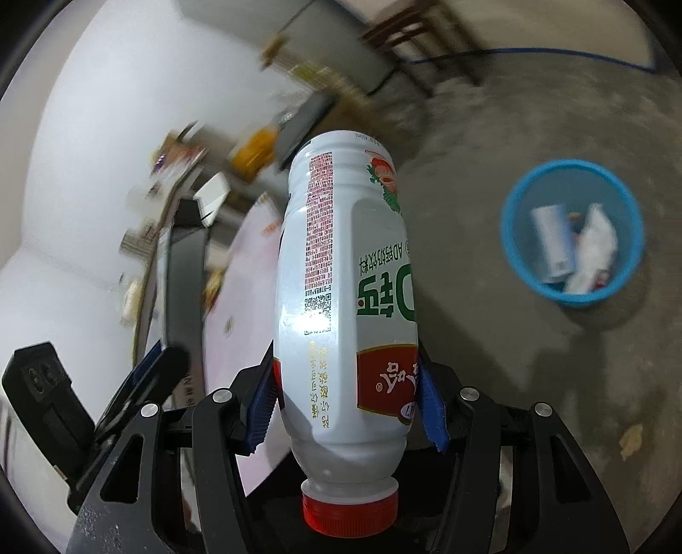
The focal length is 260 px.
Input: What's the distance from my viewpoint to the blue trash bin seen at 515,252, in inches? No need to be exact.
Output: 13 inches, roughly.
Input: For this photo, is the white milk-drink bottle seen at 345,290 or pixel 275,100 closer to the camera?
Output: The white milk-drink bottle seen at 345,290, by the look of it.
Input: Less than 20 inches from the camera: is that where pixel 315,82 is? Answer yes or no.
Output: No
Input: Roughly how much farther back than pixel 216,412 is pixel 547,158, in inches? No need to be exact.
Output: Approximately 17 inches.
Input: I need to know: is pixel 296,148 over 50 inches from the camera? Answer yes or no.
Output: No
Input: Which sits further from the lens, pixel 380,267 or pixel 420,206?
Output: Pixel 420,206, it's more distant.
